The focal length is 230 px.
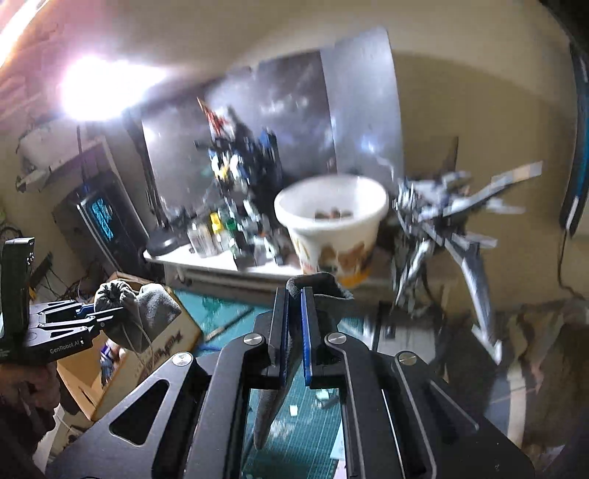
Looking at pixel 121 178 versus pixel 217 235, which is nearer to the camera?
pixel 217 235

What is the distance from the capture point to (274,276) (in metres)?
0.448

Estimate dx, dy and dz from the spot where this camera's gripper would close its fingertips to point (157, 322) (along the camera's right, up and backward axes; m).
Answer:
(-0.158, -0.063, -0.088)

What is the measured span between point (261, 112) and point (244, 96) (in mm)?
54

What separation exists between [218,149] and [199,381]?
0.435 metres

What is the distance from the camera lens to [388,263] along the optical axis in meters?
0.399

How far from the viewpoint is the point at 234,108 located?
43.2 centimetres

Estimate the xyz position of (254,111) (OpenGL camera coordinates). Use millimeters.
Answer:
(-80, 265, -425)

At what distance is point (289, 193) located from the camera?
38.5 cm

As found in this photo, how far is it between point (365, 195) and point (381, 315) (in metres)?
0.249

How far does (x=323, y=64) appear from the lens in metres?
0.333

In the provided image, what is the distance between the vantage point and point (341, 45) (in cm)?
27.8

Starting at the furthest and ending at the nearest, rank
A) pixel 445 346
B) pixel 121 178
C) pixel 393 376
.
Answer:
pixel 121 178, pixel 445 346, pixel 393 376

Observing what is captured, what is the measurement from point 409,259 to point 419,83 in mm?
322

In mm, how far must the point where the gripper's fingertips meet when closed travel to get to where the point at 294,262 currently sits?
325

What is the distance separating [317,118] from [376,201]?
8.15 inches

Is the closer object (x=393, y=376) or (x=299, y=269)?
(x=393, y=376)

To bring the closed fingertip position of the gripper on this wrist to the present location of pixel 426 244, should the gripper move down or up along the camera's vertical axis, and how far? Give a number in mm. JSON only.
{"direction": "up", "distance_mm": 27}

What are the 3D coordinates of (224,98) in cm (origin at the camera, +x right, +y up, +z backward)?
(-15.4, 31.0, -42.5)

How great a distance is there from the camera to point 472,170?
0.347m

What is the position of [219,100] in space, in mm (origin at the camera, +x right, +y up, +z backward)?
(-165, 310, -429)

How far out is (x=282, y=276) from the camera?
1.442ft

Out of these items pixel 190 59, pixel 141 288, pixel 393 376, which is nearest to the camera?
pixel 393 376

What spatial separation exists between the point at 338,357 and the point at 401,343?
1.213 ft

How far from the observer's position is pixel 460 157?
34.2 centimetres

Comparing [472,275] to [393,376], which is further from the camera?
[472,275]

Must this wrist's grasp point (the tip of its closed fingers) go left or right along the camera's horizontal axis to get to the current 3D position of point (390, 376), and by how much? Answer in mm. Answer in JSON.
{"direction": "right", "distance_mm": 32}
